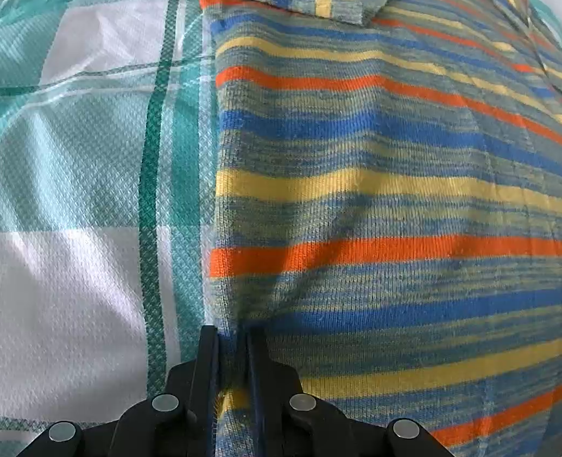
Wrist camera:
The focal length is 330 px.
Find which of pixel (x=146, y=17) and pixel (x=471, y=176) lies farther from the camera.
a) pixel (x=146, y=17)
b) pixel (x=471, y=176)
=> a) pixel (x=146, y=17)
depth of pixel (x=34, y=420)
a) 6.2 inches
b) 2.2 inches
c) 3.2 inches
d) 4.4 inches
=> c) 3.2 inches
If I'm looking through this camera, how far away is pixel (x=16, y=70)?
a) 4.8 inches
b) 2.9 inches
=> a) 4.8 inches
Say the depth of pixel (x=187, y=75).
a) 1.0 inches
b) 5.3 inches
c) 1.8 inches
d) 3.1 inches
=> b) 5.3 inches
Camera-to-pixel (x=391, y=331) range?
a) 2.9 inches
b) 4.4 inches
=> b) 4.4 inches
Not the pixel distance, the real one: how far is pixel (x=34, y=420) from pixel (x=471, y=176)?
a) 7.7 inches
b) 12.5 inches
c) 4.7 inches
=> a) 7.7 inches
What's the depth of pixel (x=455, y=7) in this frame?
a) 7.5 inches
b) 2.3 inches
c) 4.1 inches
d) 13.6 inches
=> a) 7.5 inches
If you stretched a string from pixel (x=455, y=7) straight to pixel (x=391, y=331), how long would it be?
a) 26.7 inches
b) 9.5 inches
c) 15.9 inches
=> b) 9.5 inches
